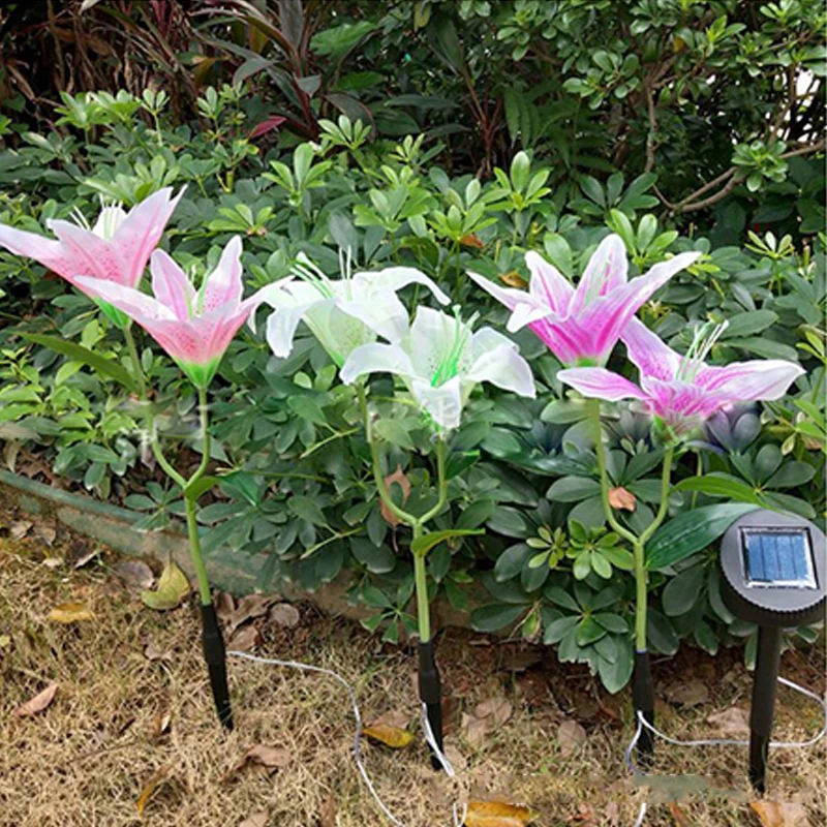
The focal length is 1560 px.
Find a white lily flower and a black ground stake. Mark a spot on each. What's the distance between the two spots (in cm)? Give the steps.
White lily flower: pixel (445, 363), depth: about 116.7 cm
Black ground stake: pixel (216, 664), depth: about 135.5 cm
Gap in the image plane: about 32.2 cm
Depth gap = 135.5 - 116.7 = 18.8 cm
Distance = sqrt(gap in the image plane^2 + depth gap^2) = sqrt(32.2^2 + 18.8^2) = 37.3 cm
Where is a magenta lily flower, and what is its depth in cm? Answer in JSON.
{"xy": [683, 378], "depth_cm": 117.0}
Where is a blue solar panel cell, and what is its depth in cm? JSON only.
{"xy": [778, 558], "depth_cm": 117.4}
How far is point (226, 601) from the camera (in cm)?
158.8
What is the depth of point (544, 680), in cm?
145.9
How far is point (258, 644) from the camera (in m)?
1.537
